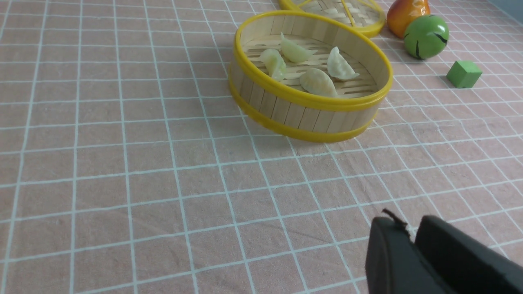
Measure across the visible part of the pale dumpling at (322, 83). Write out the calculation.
Real size ≈ 5.2 cm
Edges: (300, 76), (335, 88)
Size in pixels = √((335 − 300)² + (88 − 76)²) = 37 px
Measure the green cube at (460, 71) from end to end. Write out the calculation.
Real size ≈ 5.1 cm
Edges: (452, 65), (475, 82)
Size in pixels = √((475 − 452)² + (82 − 65)²) = 29 px
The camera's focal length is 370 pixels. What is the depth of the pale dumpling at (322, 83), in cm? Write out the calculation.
Distance = focal length × real size ÷ size in pixels = 370 × 5.2 ÷ 37 = 52.0 cm
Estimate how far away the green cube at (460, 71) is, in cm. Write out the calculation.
Distance = focal length × real size ÷ size in pixels = 370 × 5.1 ÷ 29 = 65.1 cm
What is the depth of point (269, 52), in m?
0.518
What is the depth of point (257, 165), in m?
0.433
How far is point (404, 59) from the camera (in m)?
0.713
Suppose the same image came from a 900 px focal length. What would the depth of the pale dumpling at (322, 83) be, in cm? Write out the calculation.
Distance = focal length × real size ÷ size in pixels = 900 × 5.2 ÷ 37 = 126.5 cm
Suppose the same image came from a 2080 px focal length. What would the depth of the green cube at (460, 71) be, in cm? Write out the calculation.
Distance = focal length × real size ÷ size in pixels = 2080 × 5.1 ÷ 29 = 365.8 cm
